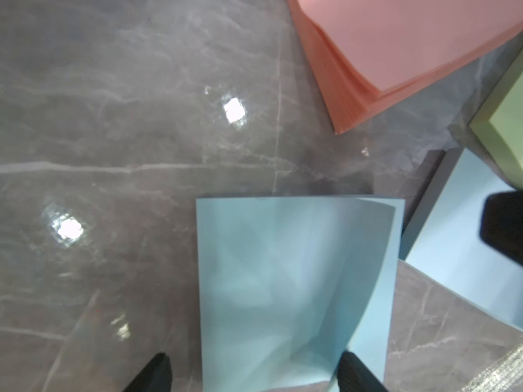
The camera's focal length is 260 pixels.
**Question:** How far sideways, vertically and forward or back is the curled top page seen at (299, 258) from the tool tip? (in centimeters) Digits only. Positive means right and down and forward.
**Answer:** +1.7, -3.1, +2.1

